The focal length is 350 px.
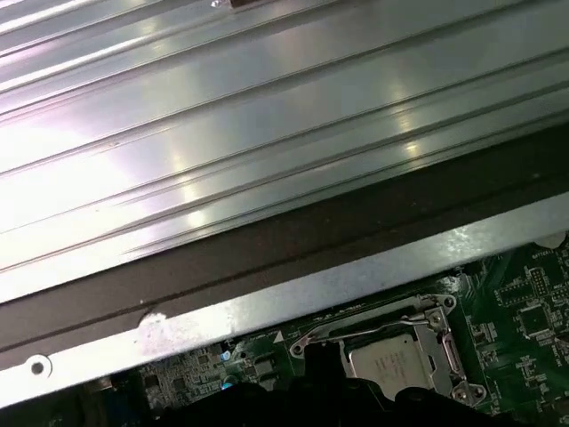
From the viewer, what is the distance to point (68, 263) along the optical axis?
24.0 cm

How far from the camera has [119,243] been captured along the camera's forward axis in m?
0.240

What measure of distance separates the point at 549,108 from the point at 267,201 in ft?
0.633

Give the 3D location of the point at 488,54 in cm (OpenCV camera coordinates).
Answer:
(13.4, -10.8, 22.7)

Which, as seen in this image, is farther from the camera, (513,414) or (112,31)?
(112,31)

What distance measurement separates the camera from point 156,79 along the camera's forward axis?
0.775ft

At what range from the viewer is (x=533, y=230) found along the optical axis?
0.203 feet

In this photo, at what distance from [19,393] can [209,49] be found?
22.6cm

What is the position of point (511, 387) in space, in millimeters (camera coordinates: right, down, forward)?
(135, 99, 206)

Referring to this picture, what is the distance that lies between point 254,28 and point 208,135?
3.08 inches

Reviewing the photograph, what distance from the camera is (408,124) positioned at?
231mm

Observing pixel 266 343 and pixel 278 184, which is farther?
pixel 278 184

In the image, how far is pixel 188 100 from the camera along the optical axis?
235 millimetres

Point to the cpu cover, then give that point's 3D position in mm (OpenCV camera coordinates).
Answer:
(447,352), at (95, 76, 201)

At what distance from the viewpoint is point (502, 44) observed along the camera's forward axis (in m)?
0.226

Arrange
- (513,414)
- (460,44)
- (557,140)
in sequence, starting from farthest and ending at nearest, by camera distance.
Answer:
1. (460,44)
2. (513,414)
3. (557,140)

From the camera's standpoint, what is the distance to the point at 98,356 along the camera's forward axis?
0.209 ft

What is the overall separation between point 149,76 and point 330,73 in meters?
0.121
